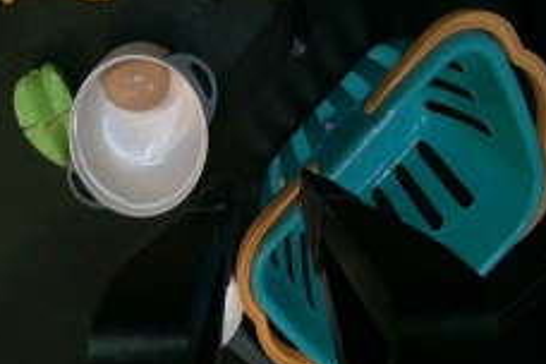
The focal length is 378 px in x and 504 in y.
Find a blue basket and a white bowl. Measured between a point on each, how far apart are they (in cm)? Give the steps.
Blue basket: pixel (434, 166), depth: about 39.9 cm
White bowl: pixel (142, 137), depth: about 37.9 cm
Gap in the image plane: about 30.6 cm
Depth gap = 39.9 - 37.9 = 2.0 cm
Total distance = sqrt(gap in the image plane^2 + depth gap^2) = sqrt(30.6^2 + 2.0^2) = 30.7 cm
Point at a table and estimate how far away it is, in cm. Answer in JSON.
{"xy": [15, 252], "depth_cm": 40.2}
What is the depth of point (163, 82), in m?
0.334
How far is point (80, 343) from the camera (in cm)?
46.4
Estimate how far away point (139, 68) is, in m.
0.320
